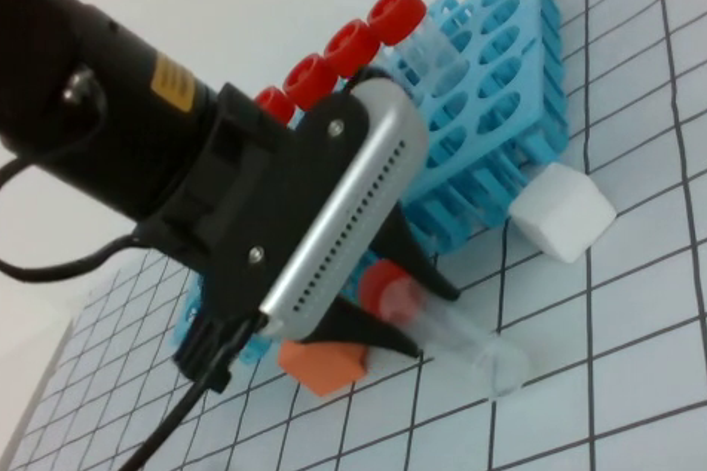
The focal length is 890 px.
the white block at (563, 214) to the rack at (501, 91) straight line - 82 mm
width across the white block at (563, 214) - 40 mm
closer: the white block at (563, 214) or the orange block at (324, 363) - The white block
the rack depth value - 437 mm
